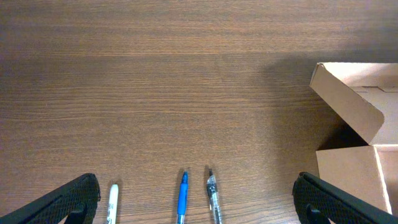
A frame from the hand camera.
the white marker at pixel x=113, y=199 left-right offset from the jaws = Left by 12cm
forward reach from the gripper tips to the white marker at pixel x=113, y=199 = 12cm
